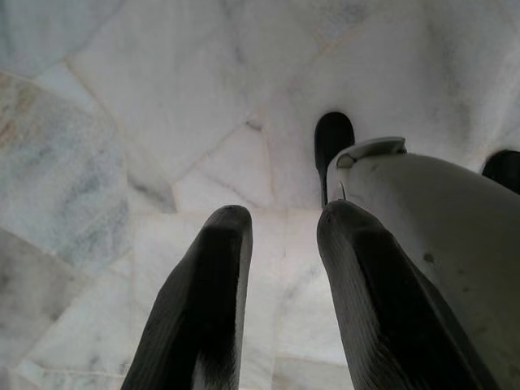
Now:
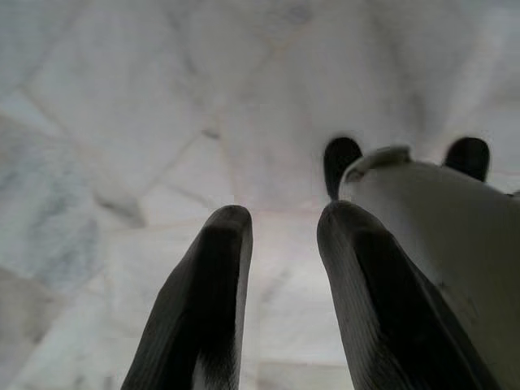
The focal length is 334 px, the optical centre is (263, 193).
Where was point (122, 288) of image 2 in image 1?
[146, 272]
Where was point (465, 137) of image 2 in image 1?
[507, 150]
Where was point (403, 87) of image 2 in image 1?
[450, 95]
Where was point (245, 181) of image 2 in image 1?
[283, 176]
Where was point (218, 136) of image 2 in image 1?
[260, 129]
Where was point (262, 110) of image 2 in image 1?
[307, 107]
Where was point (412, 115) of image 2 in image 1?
[456, 124]
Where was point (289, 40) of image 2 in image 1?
[341, 39]
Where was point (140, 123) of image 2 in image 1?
[183, 109]
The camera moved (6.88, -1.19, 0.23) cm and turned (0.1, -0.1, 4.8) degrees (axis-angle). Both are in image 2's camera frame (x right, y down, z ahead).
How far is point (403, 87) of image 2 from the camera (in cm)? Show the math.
Match in image 1: (450, 95)
Lens distortion: small
Corrected for the turn = (450, 95) rotated by (-0.1, 0.1, -4.8) degrees = (442, 80)
Parallax in x = 442 - 403 = 39 px
Pixels from centre = 442 - 263 = 179 px
Depth = (focal length * move right - pixels from centre * move ahead) / parallax = (334 * 6.88 - 179 * 0.23) / 39 = (2297.92 - 41.17) / 39 = 2256.75 / 39 = 57.9 cm
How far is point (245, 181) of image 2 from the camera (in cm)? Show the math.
Match in image 1: (283, 176)
Lens distortion: small
Corrected for the turn = (283, 176) rotated by (-0.1, 0.1, -4.8) degrees = (282, 175)
Parallax in x = 282 - 245 = 37 px
Pixels from centre = 282 - 263 = 19 px
Depth = (focal length * move right - pixels from centre * move ahead) / parallax = (334 * 6.88 - 19 * 0.23) / 37 = (2297.92 - 4.37) / 37 = 2293.55 / 37 = 62.0 cm
